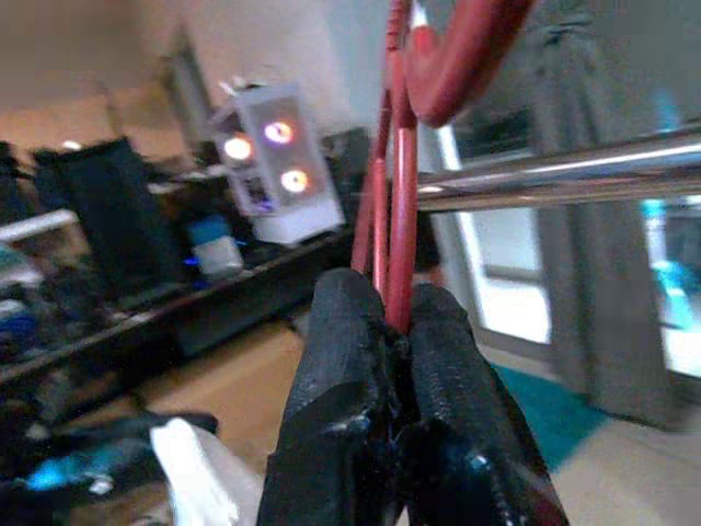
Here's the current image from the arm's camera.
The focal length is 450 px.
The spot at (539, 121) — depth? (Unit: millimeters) 1033 millimeters
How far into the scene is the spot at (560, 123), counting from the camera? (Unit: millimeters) 997 millimeters
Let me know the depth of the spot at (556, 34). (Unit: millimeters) 968 millimeters
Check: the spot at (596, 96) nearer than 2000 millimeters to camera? yes
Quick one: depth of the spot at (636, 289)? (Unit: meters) 0.971 meters
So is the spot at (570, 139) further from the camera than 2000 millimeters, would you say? no
